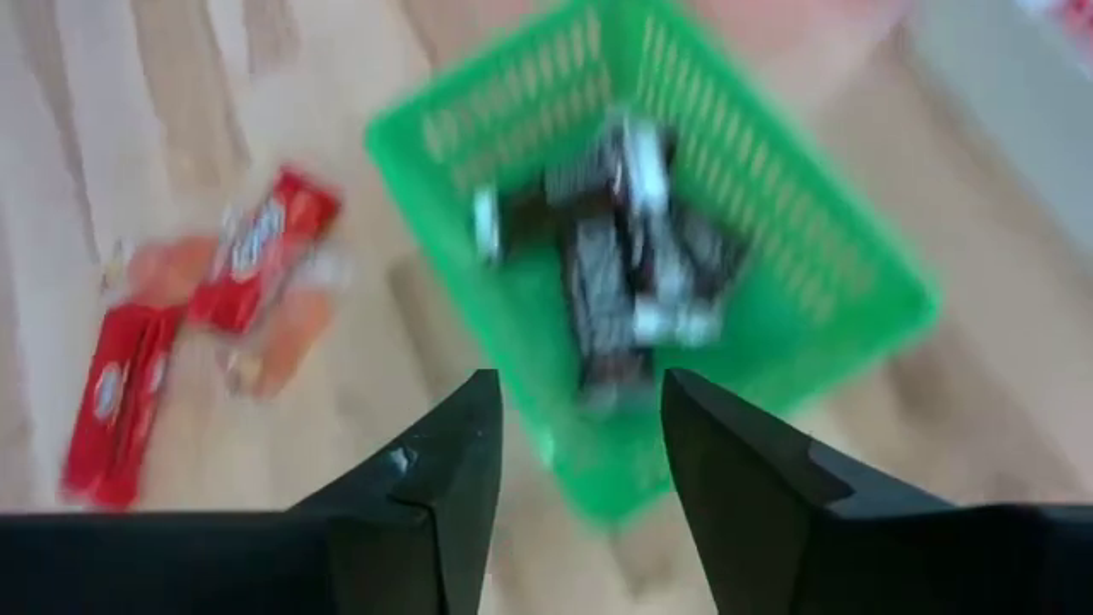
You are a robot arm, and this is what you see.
Tell me the distance from the viewpoint to the green bin at (832, 301). 0.181 m.
Actual length of the red candy at (294, 216), please. 0.074 m.
the depth at the red candy at (294, 216)? 0.238 m.
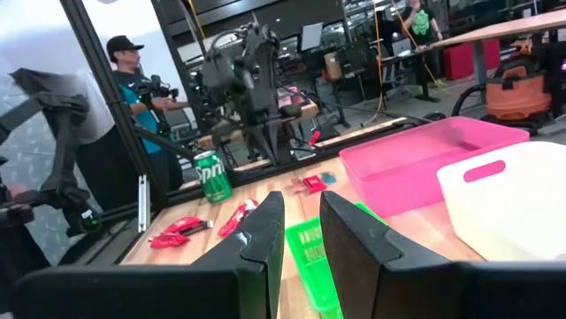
Tell me the distance from the viewpoint to the green can at (209, 167). 0.670 m.
Actual length of the green can at (209, 167), please. 0.125 m.
the depth at the pink bin at (392, 164)? 0.598 m.
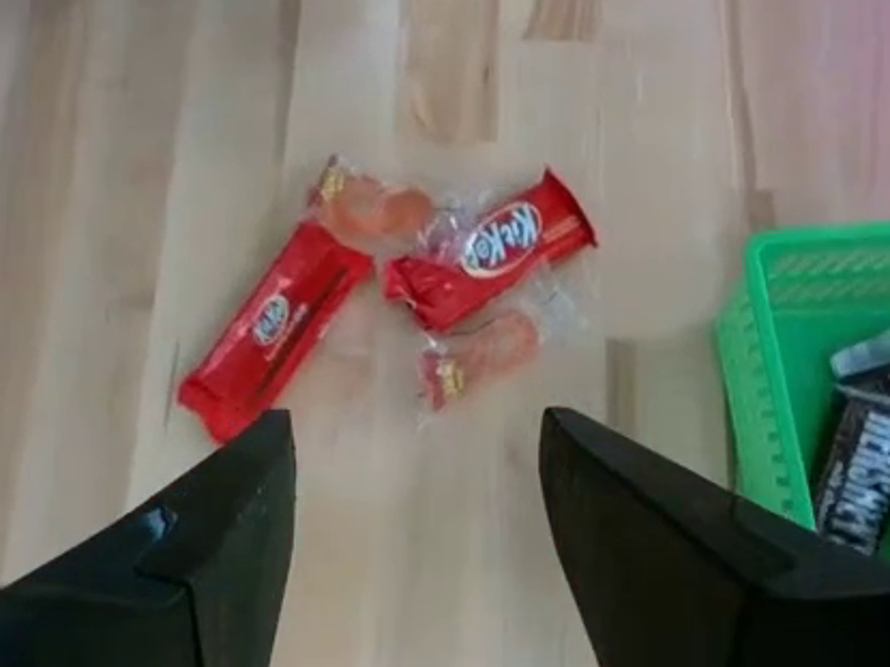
Tell me the distance from the viewpoint to the red candy at (232, 387). 0.260 m.
